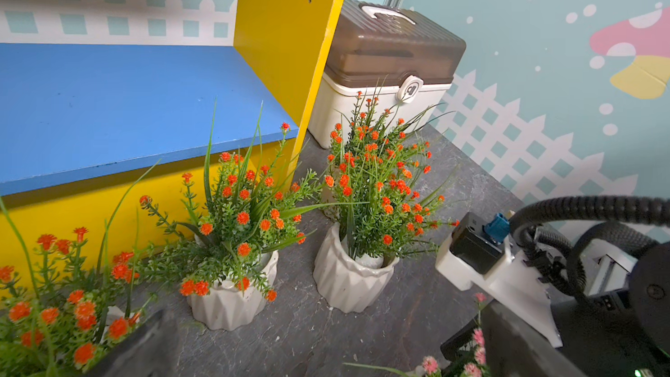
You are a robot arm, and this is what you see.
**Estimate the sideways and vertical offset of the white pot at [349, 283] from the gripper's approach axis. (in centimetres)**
To center the white pot at [349, 283] on the tool axis, the gripper moves 2.4 centimetres to the right and 18.0 centimetres down.

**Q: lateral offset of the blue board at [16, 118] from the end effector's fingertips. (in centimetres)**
Estimate: 25.9 centimetres to the left.

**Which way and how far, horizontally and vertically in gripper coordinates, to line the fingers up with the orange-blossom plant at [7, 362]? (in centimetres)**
Move the gripper 14.9 centimetres to the left and 5.5 centimetres down.

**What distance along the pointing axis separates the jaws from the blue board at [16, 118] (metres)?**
About 0.175 metres, forward only.

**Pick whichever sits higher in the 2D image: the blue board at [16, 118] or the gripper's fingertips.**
In the 2D image, the blue board at [16, 118] appears higher than the gripper's fingertips.

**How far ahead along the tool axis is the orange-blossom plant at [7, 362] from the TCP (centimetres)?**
Roughly 2.2 centimetres.

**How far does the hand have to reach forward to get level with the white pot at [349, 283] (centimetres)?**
Approx. 17.6 centimetres.

